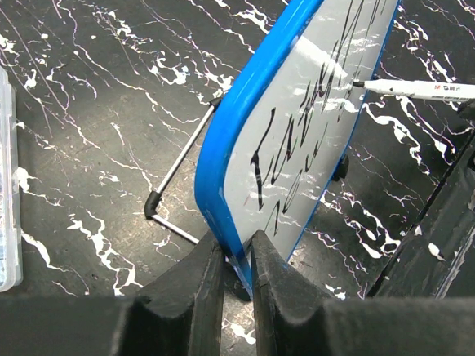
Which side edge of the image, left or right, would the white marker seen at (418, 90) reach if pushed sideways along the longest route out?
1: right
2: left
2
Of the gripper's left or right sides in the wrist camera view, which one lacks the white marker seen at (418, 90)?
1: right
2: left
2
